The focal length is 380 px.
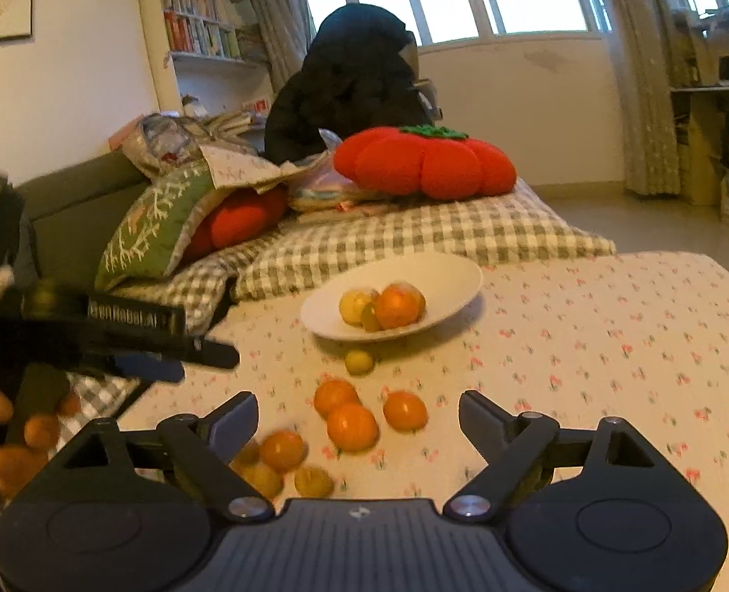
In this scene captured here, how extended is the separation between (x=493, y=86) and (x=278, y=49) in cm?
139.0

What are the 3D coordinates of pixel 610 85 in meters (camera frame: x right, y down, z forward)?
(1.566, -1.354, 1.736)

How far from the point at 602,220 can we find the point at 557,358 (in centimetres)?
180.2

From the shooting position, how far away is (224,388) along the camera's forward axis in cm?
40.1

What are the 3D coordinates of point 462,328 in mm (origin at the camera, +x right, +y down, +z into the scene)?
(105, 35, 396)

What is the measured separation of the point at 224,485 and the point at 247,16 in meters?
2.709

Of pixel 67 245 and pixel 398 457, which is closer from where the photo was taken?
pixel 398 457

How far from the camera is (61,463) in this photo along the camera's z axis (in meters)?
0.055

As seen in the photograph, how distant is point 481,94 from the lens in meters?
2.060

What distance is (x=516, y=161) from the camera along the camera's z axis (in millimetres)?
2193

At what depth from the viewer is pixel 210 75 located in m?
1.739

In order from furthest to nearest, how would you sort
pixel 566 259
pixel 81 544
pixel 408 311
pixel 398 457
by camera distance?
pixel 566 259 → pixel 408 311 → pixel 398 457 → pixel 81 544

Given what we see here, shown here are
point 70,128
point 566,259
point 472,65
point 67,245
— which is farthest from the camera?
point 472,65

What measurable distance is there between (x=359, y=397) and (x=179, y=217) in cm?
53.3

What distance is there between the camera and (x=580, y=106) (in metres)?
1.879

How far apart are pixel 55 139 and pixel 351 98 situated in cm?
113.7

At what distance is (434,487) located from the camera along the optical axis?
0.224 m

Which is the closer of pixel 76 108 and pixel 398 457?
pixel 398 457

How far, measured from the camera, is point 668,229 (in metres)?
1.385

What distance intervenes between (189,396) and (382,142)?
0.533 meters

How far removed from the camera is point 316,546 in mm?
46

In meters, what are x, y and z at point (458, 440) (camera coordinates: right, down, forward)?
(0.070, 0.106, 0.257)

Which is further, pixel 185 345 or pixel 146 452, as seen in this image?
pixel 185 345
